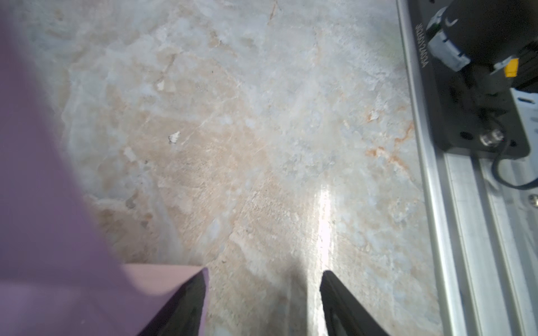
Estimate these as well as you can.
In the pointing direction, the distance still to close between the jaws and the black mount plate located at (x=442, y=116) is 8.6 cm.
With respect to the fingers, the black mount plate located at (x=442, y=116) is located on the right.
